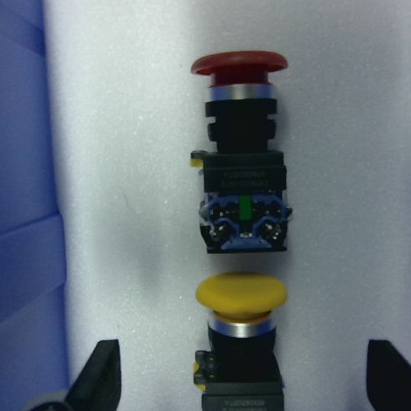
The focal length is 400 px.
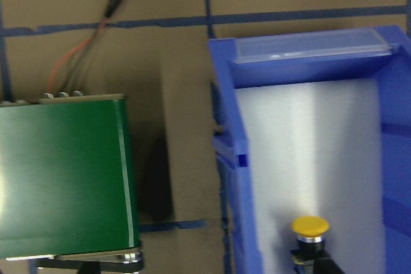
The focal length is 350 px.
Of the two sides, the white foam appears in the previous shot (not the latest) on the left.
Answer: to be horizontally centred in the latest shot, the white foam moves left.
